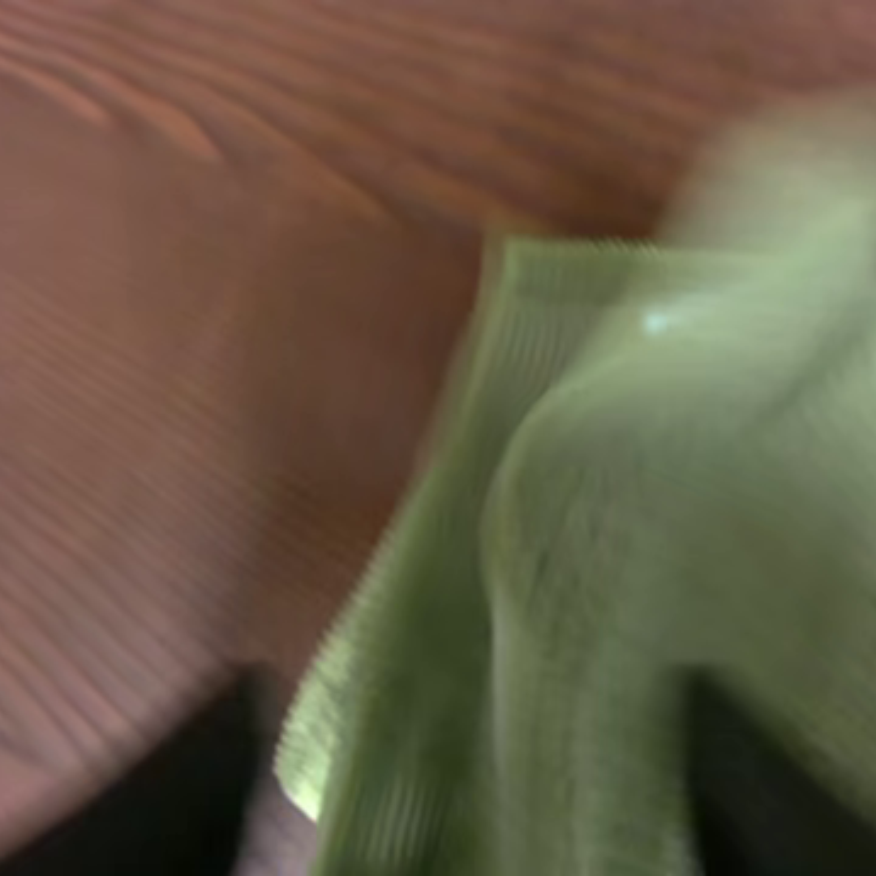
Do you know how far the fingertips are from the cloth at pixel [826, 478]? I need it in metres. Number only.
0.111

